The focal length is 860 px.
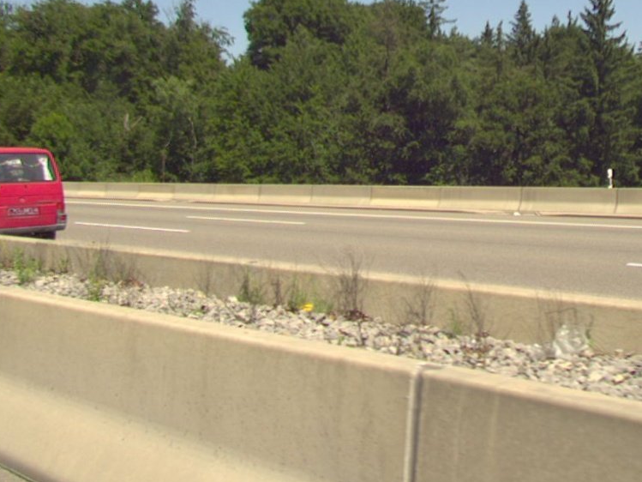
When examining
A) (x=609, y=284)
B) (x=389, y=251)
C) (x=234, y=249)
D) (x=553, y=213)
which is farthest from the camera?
(x=553, y=213)

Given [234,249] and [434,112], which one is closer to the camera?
[234,249]

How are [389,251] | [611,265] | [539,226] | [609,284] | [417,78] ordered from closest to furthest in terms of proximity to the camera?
[609,284] < [611,265] < [389,251] < [539,226] < [417,78]

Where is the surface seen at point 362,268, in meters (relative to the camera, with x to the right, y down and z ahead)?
(0.66, 0.41, 13.23)

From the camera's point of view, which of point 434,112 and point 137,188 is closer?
point 137,188

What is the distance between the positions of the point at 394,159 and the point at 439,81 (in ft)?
27.2

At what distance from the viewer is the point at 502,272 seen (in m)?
12.2

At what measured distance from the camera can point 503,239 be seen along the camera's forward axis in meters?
17.9

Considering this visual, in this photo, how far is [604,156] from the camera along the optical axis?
253 feet

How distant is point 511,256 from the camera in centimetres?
1445

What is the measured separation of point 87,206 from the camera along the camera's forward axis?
14.0 meters

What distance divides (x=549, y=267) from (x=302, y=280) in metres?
3.83

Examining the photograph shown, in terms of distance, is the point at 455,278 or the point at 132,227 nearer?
the point at 455,278

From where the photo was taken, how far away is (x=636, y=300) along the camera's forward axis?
937 cm

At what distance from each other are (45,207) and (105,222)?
3.23ft

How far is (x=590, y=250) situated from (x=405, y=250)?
3415 millimetres

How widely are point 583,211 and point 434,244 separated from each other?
34.5 ft

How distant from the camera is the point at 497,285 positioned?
1087 cm

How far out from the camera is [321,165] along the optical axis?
79661 mm

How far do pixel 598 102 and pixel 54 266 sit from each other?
7501 centimetres

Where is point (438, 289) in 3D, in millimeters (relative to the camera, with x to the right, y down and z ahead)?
(1465, 585, 10573)

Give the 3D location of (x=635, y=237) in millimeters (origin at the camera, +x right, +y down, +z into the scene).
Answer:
(6801, -61, 17948)

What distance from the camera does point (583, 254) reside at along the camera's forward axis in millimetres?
14566
